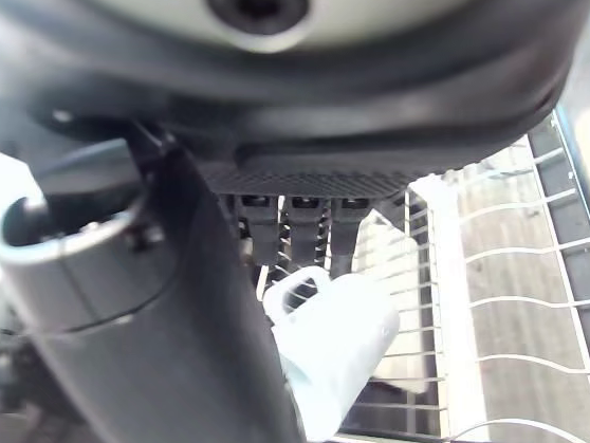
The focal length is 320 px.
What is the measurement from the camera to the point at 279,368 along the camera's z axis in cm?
8.7

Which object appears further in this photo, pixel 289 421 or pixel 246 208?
pixel 246 208

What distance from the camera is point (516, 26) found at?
0.046 m

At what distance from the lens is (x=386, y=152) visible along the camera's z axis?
66mm

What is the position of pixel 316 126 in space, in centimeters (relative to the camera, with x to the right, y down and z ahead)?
(0.4, -1.8, 6.0)

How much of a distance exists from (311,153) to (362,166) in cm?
1.3

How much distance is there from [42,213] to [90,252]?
0.015 metres

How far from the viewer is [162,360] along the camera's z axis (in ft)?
0.200

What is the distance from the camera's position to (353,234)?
0.155 meters

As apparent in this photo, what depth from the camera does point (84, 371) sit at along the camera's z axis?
0.058m

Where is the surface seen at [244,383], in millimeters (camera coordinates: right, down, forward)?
(-12, 38, 74)

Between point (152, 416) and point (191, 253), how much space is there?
0.116 ft

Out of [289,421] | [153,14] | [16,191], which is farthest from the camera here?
[16,191]

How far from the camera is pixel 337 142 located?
62mm

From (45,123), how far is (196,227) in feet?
0.098

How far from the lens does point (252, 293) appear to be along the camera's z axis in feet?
0.260

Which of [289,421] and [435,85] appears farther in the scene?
[289,421]

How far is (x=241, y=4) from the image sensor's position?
46mm

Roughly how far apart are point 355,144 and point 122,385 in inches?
2.55

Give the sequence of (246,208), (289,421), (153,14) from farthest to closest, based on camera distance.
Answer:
(246,208) > (289,421) > (153,14)

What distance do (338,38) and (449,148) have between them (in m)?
0.033

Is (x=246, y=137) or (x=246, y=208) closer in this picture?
(x=246, y=137)

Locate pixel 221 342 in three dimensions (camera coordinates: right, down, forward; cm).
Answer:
(-1.6, 2.6, 6.9)
